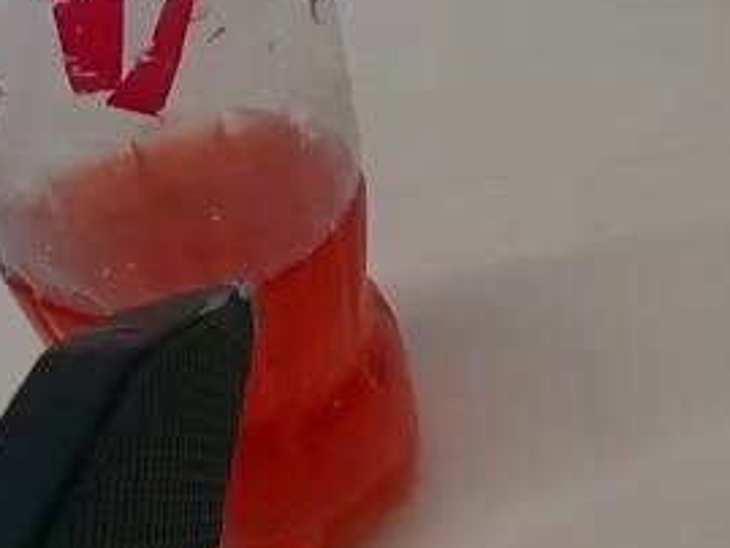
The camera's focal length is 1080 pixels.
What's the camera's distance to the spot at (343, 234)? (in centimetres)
Maybe 17 cm.
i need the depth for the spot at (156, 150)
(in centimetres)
14 cm from the camera.
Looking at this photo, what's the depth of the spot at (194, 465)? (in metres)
About 0.09 m from the camera.
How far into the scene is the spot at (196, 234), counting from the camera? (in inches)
Around 6 in.
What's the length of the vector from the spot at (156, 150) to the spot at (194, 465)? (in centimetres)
I get 6 cm.
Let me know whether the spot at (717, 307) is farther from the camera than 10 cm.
yes
